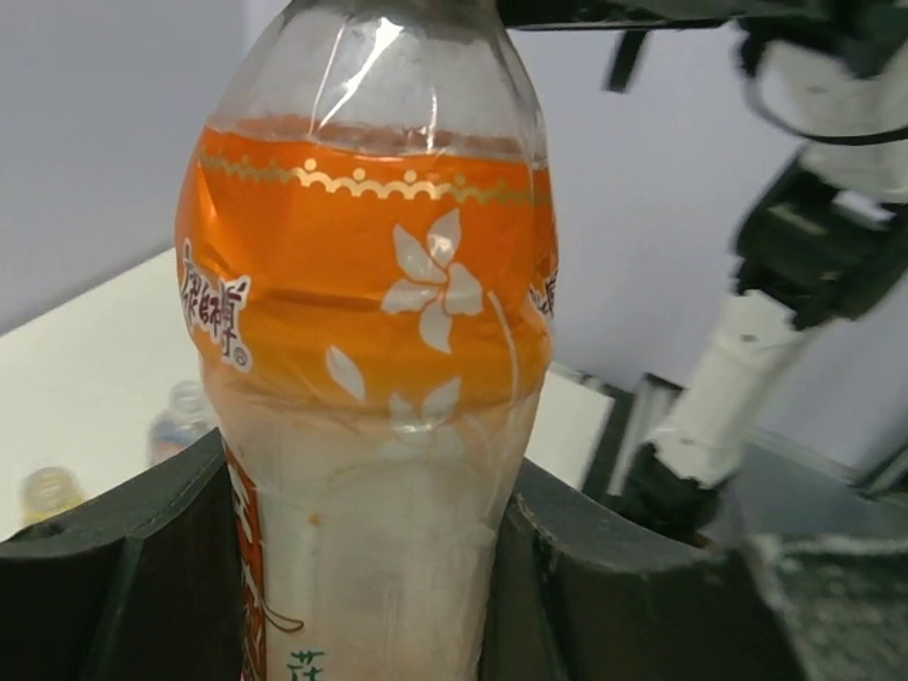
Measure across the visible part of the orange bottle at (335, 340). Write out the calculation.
Physical size: about 4.4 cm
Edges: (193, 340), (551, 340)
Size in pixels = 551 - 193 = 358 px
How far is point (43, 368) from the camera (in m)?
0.728
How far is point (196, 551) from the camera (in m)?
0.090
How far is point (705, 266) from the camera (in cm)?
78.0
